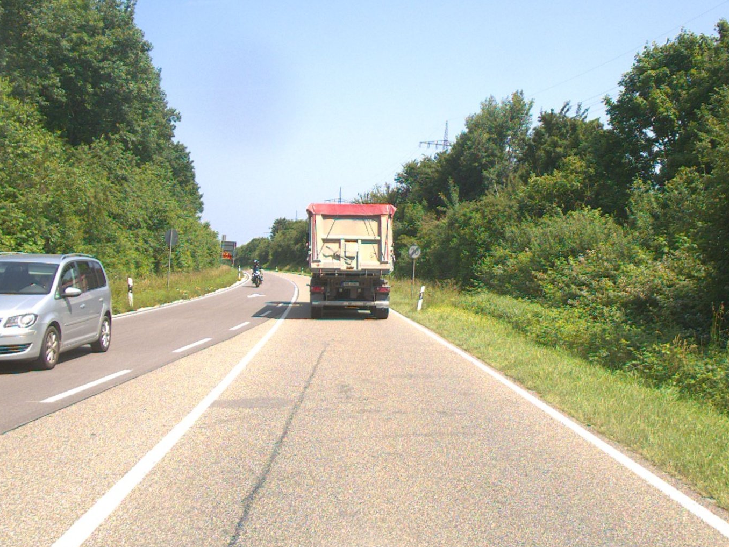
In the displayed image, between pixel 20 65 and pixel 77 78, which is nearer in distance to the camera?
pixel 20 65

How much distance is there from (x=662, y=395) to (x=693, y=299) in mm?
8723

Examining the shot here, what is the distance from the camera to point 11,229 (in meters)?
31.5

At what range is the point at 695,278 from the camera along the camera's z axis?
20.3 meters

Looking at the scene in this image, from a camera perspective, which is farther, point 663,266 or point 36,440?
point 663,266

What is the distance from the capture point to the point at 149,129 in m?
80.1

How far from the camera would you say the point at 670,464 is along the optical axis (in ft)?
23.2

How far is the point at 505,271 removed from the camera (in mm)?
36906

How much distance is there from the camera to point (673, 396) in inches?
422

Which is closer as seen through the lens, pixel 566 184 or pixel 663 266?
pixel 663 266

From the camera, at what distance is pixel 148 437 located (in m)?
8.07

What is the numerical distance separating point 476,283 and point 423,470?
31.6 m

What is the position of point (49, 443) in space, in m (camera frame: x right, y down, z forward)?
(-2.76, 1.42, 7.71)

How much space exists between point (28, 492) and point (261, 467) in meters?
1.73

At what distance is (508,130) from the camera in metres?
76.4

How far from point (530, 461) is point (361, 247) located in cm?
1853

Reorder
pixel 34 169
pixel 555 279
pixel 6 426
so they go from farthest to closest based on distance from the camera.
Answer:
pixel 34 169
pixel 555 279
pixel 6 426

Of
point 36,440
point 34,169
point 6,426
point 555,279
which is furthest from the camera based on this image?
point 34,169

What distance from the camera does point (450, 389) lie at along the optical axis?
11.3 metres

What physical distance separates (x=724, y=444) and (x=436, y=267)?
52.0 metres

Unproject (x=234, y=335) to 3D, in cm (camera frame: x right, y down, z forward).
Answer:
(-304, 137, 2036)

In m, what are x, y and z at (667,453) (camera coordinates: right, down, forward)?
(2.59, 1.46, 7.35)

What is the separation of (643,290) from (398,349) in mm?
7197
